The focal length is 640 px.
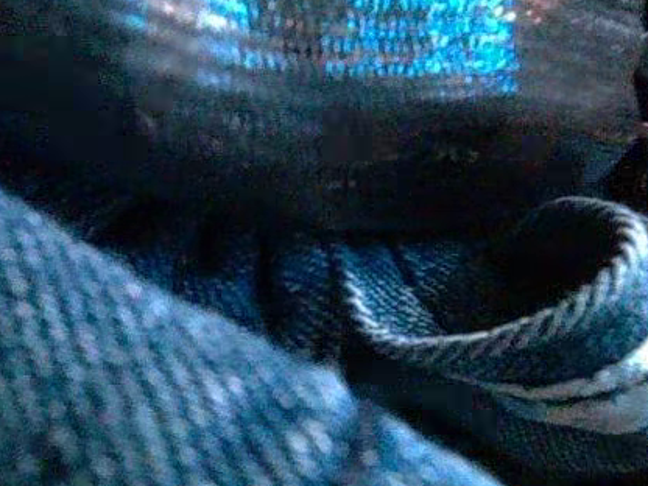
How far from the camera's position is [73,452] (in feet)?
0.144

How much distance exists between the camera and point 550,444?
0.201ft

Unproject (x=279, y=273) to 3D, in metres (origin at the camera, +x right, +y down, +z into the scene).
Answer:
(-0.004, 0.003, 0.061)

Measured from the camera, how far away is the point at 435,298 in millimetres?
64

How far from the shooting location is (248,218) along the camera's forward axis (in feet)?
0.205

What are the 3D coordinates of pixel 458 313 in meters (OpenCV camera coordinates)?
(0.013, 0.007, 0.063)

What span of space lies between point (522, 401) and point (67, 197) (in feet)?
0.153

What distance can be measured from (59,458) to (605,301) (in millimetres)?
46

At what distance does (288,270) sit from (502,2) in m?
0.034

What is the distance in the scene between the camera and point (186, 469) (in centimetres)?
4.5

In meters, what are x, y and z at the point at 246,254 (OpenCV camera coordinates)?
(-0.008, 0.001, 0.062)

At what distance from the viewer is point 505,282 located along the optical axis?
0.215 ft

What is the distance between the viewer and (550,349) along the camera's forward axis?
0.057 m

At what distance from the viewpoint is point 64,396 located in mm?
45

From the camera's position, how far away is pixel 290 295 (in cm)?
6.1
